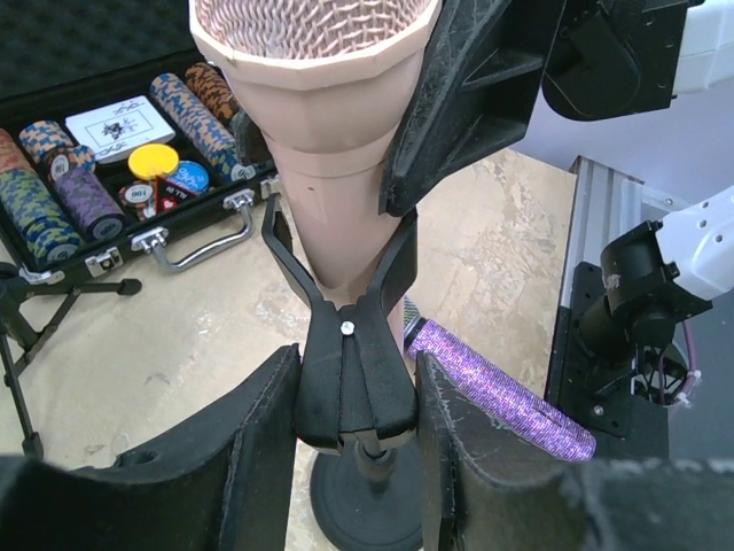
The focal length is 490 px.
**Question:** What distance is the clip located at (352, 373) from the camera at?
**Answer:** Somewhere near 13.0 cm.

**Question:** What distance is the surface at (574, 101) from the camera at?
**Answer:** Somewhere near 24.0 cm.

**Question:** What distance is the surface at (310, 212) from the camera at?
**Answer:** Somewhere near 13.1 cm.

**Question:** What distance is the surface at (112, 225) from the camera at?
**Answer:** Somewhere near 46.9 cm.

